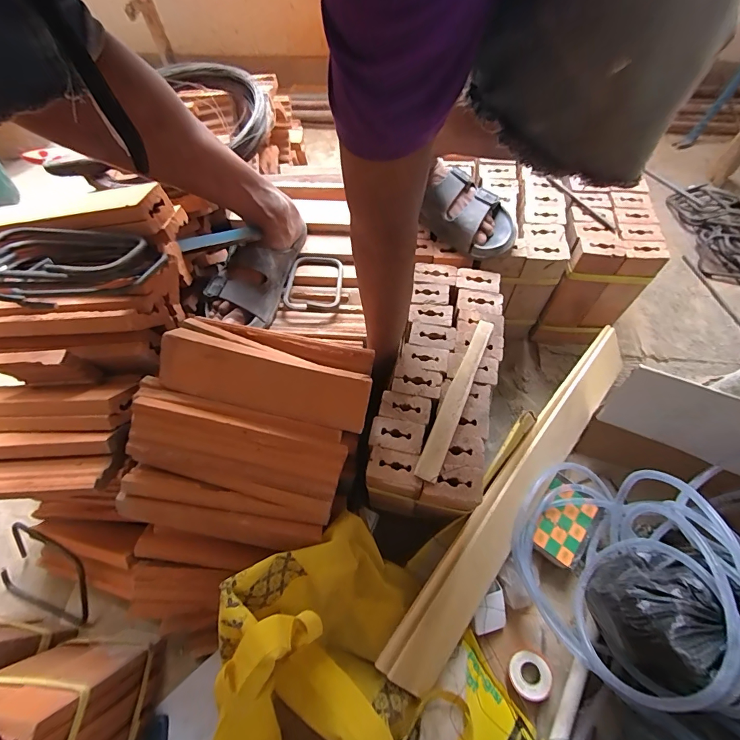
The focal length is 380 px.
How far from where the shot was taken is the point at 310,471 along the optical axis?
17.14 inches

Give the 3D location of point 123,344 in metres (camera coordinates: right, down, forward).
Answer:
(-0.292, -0.030, 0.453)

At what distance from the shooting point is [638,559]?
18.50 inches

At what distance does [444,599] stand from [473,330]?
348 millimetres

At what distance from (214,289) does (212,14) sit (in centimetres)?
116.8

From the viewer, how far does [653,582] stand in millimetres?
400

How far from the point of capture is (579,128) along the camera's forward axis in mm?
236

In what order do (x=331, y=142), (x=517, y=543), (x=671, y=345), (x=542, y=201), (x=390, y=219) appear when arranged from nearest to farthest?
(x=390, y=219)
(x=517, y=543)
(x=542, y=201)
(x=671, y=345)
(x=331, y=142)

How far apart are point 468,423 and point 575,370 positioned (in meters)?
0.224

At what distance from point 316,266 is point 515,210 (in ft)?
1.149

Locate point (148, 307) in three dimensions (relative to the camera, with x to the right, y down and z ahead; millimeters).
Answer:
(-264, -74, 455)

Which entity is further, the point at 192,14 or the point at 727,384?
the point at 192,14

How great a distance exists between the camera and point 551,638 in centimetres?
54.5

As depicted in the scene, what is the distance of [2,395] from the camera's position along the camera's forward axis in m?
0.473

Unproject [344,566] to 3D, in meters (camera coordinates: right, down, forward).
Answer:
(-0.033, 0.255, 0.495)

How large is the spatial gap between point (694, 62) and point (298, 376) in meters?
0.377

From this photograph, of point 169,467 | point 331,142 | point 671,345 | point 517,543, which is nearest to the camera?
point 169,467

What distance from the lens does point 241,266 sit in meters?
0.565

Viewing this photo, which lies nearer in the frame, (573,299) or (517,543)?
(517,543)

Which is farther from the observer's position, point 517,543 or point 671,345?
point 671,345

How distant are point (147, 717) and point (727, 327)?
120.3cm

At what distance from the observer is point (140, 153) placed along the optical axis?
0.813ft

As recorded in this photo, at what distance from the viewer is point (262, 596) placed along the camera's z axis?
0.420m
